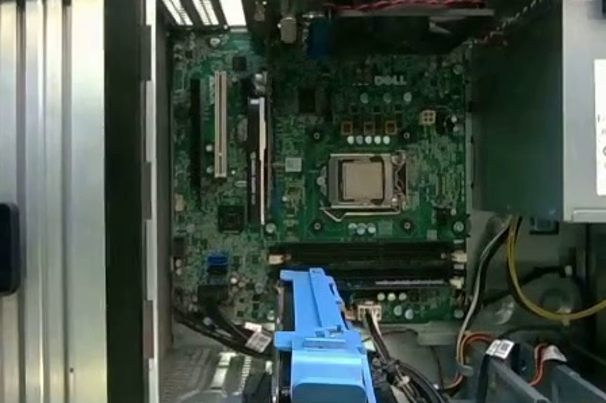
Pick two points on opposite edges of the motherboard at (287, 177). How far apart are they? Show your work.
Actual size ≈ 24.3 cm
Opposite edges: (173, 177), (465, 177)
Apparent size = 465 - 173 = 292 px
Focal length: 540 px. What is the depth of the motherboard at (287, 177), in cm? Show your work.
Distance = focal length * actual size / apparent size = 540 * 24.3 / 292 = 44.9 cm
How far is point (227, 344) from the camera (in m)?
0.39
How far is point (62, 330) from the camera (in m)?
0.46
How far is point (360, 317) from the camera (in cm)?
42.2
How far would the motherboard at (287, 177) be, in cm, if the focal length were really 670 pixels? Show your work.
Distance = focal length * actual size / apparent size = 670 * 24.3 / 292 = 55.8 cm
